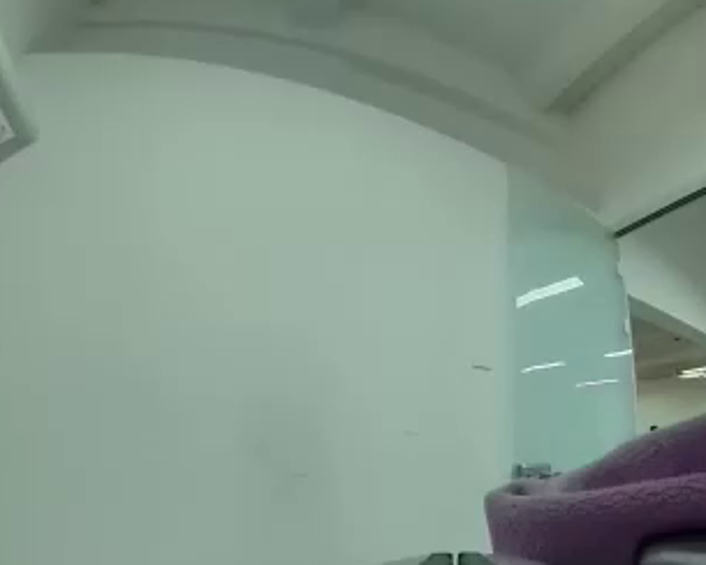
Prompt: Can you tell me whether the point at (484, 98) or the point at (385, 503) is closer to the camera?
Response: the point at (385, 503)

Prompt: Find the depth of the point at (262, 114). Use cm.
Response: 140.1 centimetres

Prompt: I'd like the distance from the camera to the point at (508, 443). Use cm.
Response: 109.5 centimetres

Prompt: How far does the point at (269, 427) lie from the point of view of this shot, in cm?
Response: 99.0 centimetres

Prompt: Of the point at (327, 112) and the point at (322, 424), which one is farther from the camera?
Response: the point at (327, 112)

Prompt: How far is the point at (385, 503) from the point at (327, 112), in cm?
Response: 149.3 centimetres

